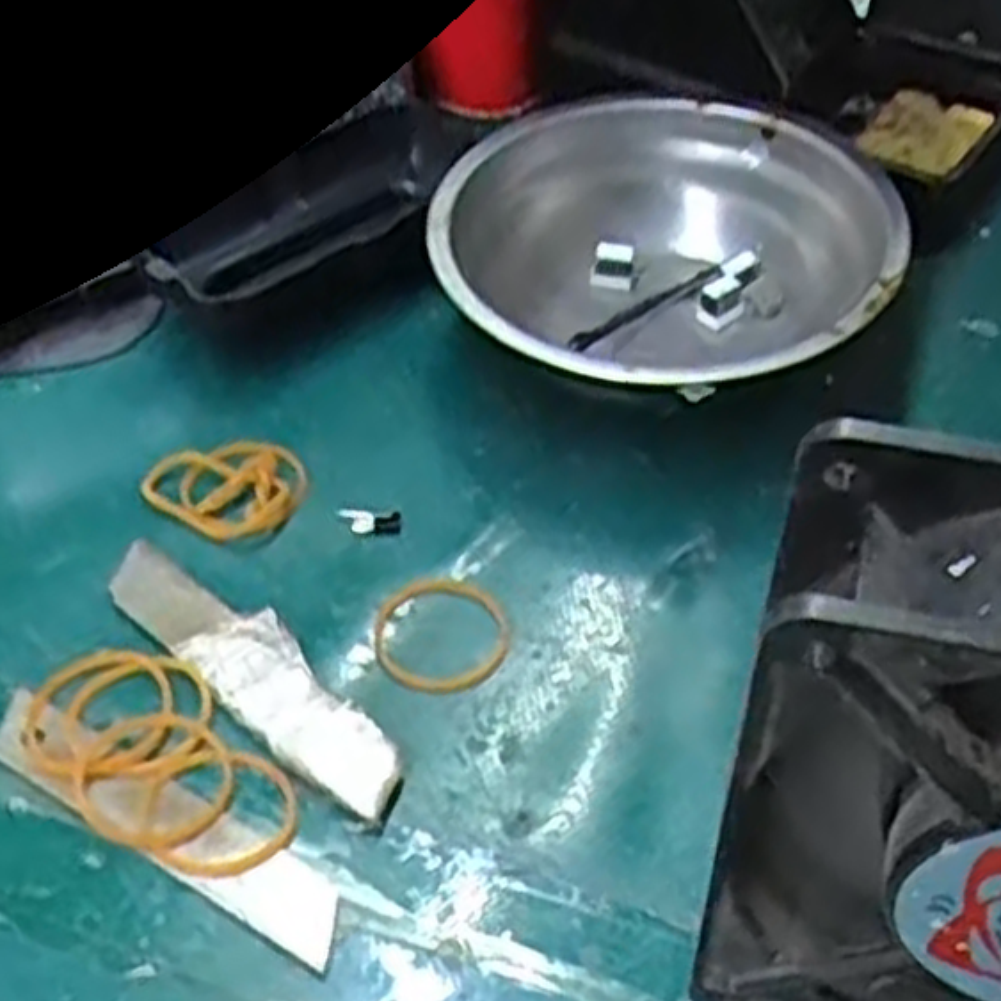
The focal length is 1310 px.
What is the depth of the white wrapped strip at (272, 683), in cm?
30.2
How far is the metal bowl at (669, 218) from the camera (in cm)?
37.5
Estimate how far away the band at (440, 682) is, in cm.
31.4
